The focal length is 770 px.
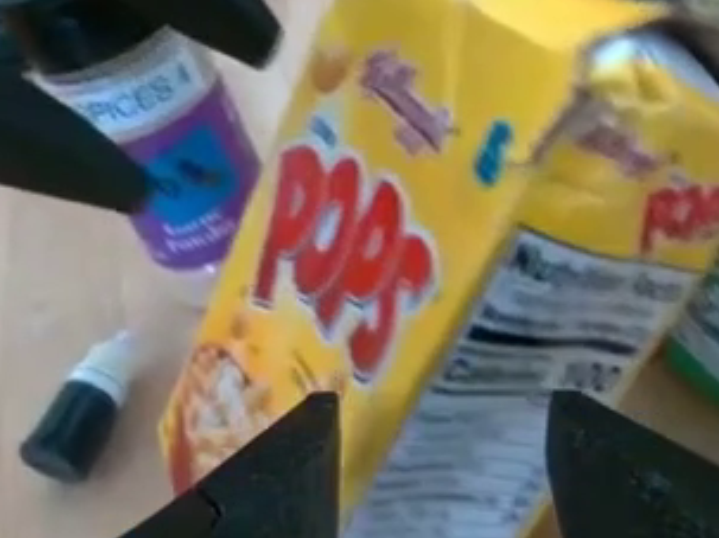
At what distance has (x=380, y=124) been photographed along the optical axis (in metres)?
0.121

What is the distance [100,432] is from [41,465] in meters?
0.018

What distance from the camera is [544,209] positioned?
0.094 meters

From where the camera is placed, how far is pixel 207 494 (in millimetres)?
72

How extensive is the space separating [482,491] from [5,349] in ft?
0.699

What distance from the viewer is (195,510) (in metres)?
0.069

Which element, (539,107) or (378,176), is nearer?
(539,107)

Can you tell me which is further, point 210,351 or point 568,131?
point 210,351

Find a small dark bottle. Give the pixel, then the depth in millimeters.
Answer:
(74, 425), 216 millimeters

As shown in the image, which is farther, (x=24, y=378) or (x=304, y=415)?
(x=24, y=378)

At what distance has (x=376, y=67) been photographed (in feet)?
0.405

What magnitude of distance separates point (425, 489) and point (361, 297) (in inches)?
1.22

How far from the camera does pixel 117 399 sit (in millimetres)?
230

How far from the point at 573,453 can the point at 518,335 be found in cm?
1.8

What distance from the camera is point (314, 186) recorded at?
138 mm

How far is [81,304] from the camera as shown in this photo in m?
0.282

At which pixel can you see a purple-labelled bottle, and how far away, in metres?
[167, 152], 0.216 metres

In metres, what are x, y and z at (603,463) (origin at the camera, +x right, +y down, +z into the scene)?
(0.027, 0.022, 0.084)

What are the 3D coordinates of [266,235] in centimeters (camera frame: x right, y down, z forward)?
(-1.8, -0.6, 14.9)
